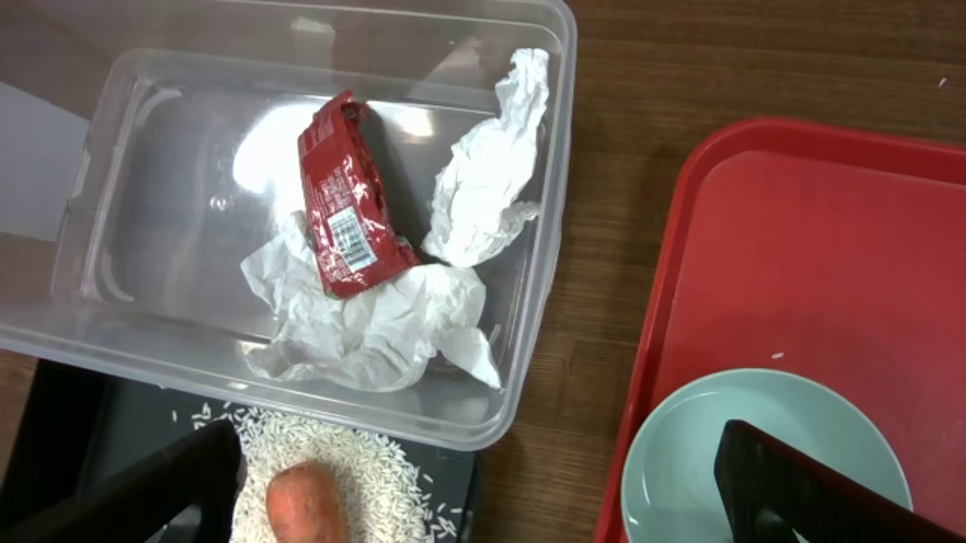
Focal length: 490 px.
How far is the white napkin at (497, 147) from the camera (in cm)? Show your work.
Real span ≈ 10.8 cm
Endpoints: (472, 264), (519, 50)
Apparent span = √((519 − 472)² + (264 − 50)²) = 219 px
Depth = focal length × real span / apparent span = 490 × 10.8 / 219 = 24.2 cm
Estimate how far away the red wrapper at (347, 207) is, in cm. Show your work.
Real span ≈ 10.6 cm
Endpoints: (315, 115), (375, 286)
Apparent span = √((375 − 315)² + (286 − 115)²) = 181 px
Depth = focal length × real span / apparent span = 490 × 10.6 / 181 = 28.7 cm
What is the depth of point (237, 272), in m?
0.31
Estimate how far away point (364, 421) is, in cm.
20.3
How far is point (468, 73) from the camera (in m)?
0.28
